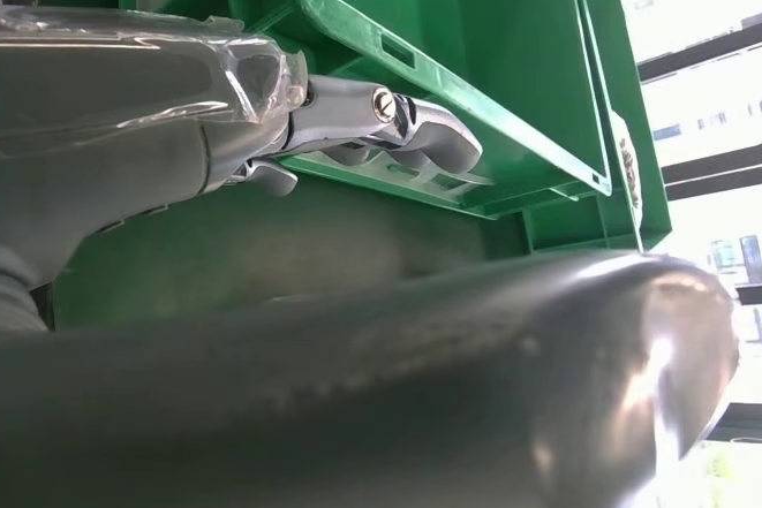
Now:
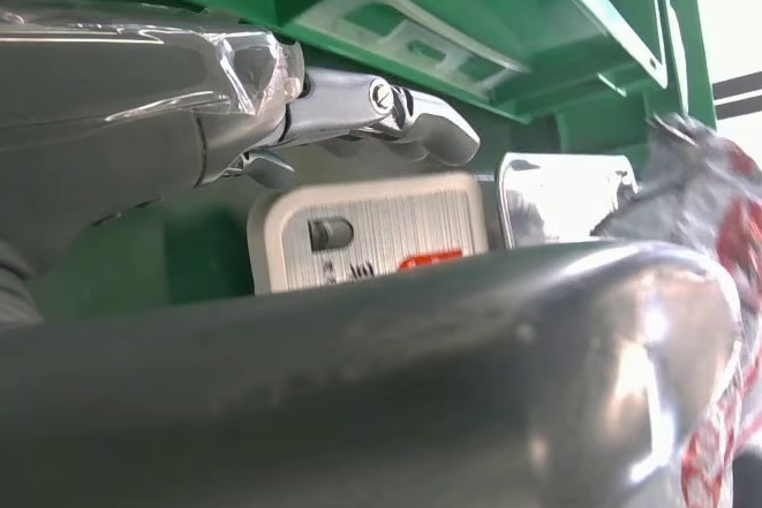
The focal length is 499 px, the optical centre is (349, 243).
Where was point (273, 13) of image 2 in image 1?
hidden
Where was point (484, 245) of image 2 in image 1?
hidden
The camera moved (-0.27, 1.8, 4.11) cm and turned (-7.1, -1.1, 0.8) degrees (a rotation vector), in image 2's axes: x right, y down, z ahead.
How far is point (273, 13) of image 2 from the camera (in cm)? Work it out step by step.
Match in image 1: hidden, so can't triangulate
Estimated depth ≈ 20.2 cm
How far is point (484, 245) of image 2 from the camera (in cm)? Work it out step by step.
Match in image 1: hidden, so can't triangulate
Estimated depth ≈ 18.9 cm
